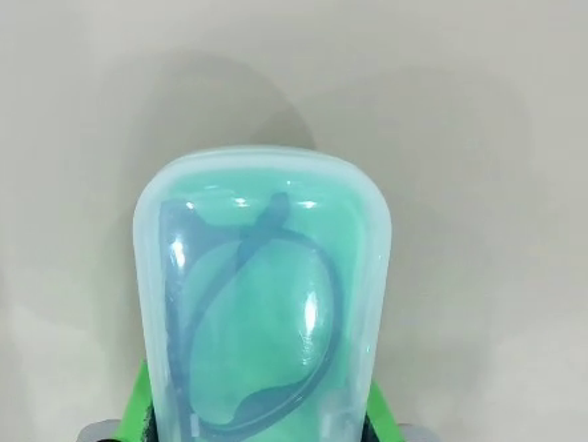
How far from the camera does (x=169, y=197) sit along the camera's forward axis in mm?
104

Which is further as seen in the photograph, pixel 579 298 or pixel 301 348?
pixel 579 298

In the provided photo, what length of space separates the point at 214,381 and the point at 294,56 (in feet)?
0.306

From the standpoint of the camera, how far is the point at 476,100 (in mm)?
145

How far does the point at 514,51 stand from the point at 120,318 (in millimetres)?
162

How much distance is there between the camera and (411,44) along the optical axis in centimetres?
13.8

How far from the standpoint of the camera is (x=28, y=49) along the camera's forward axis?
130 mm

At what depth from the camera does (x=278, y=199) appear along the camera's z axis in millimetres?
105

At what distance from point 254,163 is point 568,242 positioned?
0.129 metres

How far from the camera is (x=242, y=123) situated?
0.470 ft

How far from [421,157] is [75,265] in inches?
4.76

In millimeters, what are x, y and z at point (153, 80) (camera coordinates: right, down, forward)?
(-42, -43, 137)

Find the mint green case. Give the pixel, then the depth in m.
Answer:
(260, 326), 0.110 m

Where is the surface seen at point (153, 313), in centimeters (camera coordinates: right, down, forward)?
(-3.3, 2.2, 10.9)

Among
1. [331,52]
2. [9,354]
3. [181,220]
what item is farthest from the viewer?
[9,354]

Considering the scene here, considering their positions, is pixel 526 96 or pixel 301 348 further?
pixel 526 96

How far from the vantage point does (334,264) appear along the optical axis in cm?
10.8

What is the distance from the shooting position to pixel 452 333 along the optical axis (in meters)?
0.173
